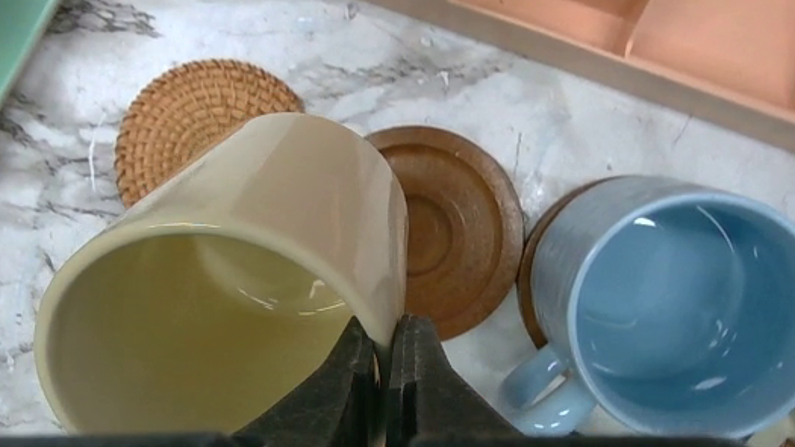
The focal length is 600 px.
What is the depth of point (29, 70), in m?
0.315
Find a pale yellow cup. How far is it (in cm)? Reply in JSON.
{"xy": [191, 314], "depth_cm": 18.5}
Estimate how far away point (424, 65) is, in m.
0.301
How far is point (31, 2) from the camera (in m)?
0.308
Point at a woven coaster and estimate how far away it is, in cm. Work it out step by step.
Pixel: (191, 106)
Edges: (115, 156), (268, 73)
Size in the image = √((268 − 115)² + (156 − 73)²) = 174 px
Physical size ≈ 9.2 cm
Distance = focal length × physical size ÷ size in the image = 600 × 9.2 ÷ 174 = 31.7 cm
